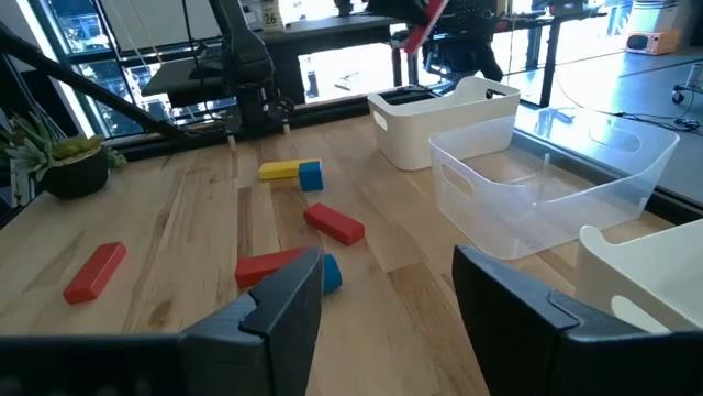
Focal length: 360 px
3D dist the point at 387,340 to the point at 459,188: 16 centimeters.
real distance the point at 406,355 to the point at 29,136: 61 centimeters.
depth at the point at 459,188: 34 centimeters.
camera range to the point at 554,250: 32 centimeters.
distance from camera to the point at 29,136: 51 centimeters.
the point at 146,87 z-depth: 98 centimeters.
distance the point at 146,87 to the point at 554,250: 107 centimeters.
